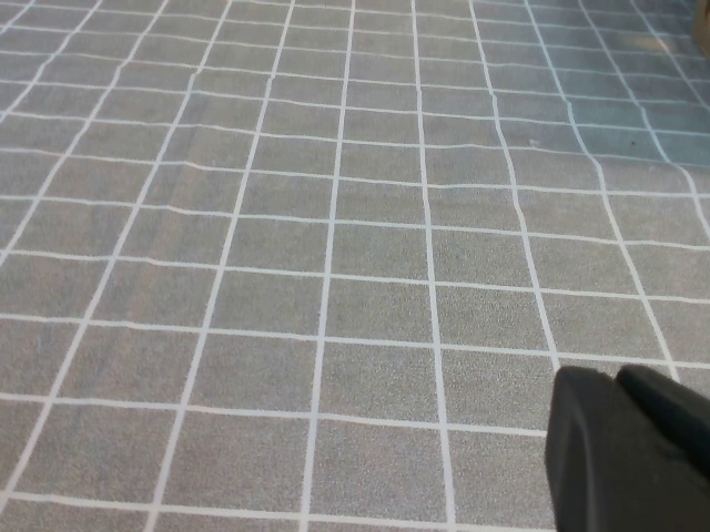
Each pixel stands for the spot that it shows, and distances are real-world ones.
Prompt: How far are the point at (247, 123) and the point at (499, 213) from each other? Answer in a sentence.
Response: Taking depth into account, the point at (247, 123) and the point at (499, 213) are 0.160 m apart.

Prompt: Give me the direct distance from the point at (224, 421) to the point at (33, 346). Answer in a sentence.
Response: The 3D distance between the point at (224, 421) and the point at (33, 346) comes to 0.085 m.

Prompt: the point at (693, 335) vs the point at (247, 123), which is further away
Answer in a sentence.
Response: Given the point at (693, 335) and the point at (247, 123), the farther one from the lens is the point at (247, 123).

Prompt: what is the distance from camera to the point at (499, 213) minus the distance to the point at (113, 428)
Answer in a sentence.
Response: From the viewpoint, the point at (499, 213) is farther than the point at (113, 428) by approximately 0.107 m.

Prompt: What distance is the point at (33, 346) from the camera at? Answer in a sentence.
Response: The depth of the point at (33, 346) is 0.268 m.

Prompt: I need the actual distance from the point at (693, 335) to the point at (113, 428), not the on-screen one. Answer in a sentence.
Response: The point at (693, 335) and the point at (113, 428) sit about 0.240 m from each other.

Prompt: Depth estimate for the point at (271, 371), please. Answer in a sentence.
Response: The point at (271, 371) is at a depth of 0.265 m.

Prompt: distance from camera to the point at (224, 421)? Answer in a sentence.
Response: The distance from the camera to the point at (224, 421) is 0.247 m.

